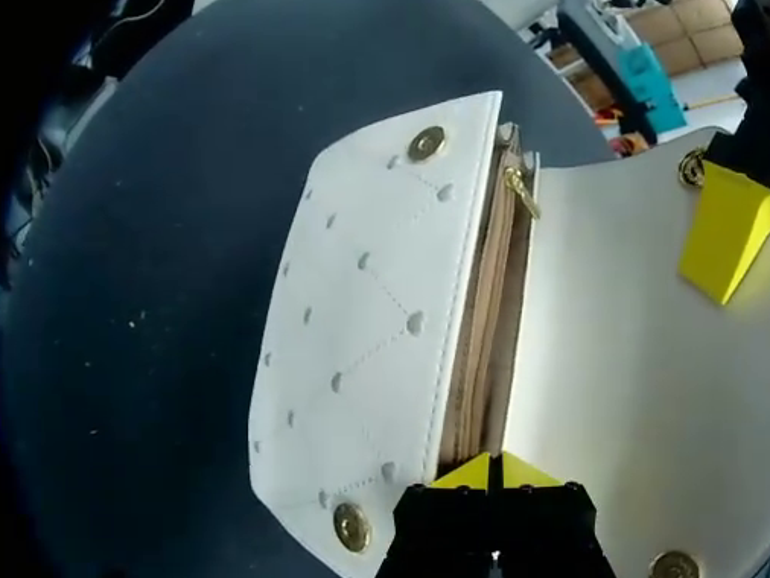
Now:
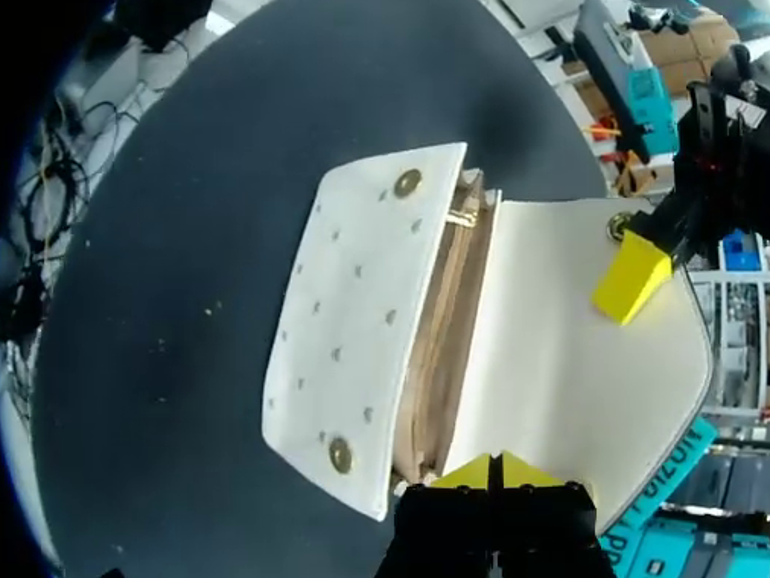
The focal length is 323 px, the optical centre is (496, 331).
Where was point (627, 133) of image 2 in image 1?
[630, 112]
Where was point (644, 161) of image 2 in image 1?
[651, 143]
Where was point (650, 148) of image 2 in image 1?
[655, 126]
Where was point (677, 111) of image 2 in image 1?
[675, 92]
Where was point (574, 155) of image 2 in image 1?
[578, 127]
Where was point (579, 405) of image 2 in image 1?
[664, 420]
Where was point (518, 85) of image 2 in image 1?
[502, 54]
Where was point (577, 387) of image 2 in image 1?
[657, 380]
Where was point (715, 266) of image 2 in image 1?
hidden
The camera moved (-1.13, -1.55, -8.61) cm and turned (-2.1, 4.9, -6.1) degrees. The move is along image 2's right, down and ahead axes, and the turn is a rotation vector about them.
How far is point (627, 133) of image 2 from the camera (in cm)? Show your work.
Match in image 1: (630, 112)
Lens distortion: too large to triangulate
Estimated depth ≈ 110.5 cm
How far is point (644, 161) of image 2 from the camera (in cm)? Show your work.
Match in image 1: (651, 143)
Lens distortion: too large to triangulate
Estimated depth ≈ 120.6 cm
